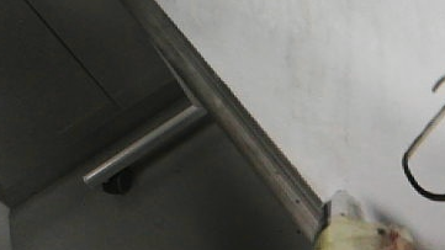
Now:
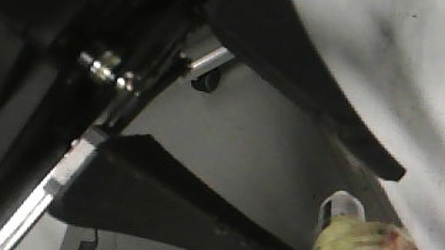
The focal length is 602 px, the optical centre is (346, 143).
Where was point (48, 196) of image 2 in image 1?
moved
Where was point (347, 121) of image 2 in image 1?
moved
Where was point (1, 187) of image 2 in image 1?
moved
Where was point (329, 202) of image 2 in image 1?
on the gripper
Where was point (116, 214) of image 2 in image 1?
moved
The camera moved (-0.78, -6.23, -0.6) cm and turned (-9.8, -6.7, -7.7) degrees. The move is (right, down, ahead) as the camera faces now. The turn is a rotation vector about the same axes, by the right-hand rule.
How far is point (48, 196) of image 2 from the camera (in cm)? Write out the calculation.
In image 1: it moved, so can't triangulate
Estimated depth ≈ 16.4 cm
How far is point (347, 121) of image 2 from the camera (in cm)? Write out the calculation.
In image 1: it moved, so can't triangulate
Estimated depth ≈ 19.1 cm
